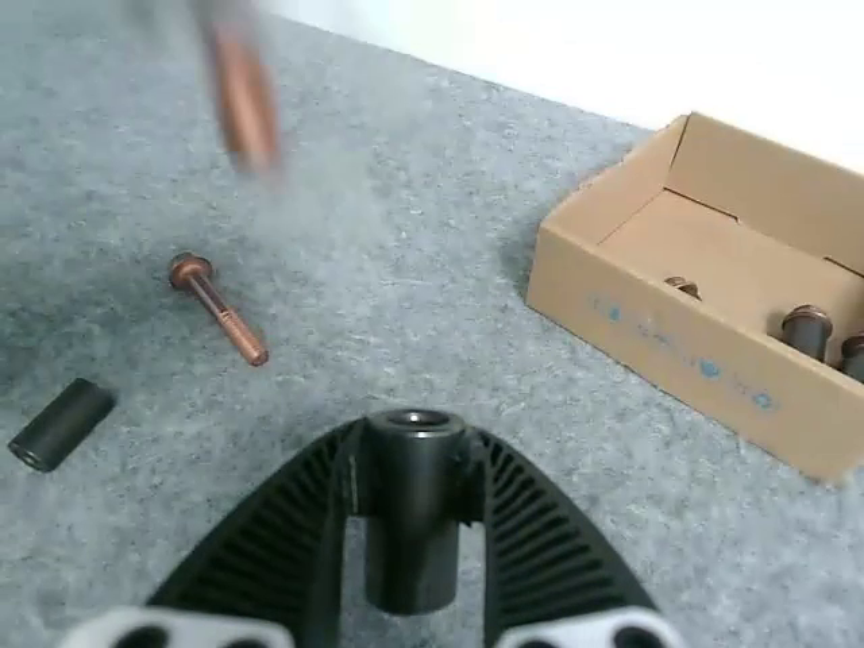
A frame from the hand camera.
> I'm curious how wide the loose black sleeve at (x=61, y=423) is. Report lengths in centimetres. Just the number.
1.9
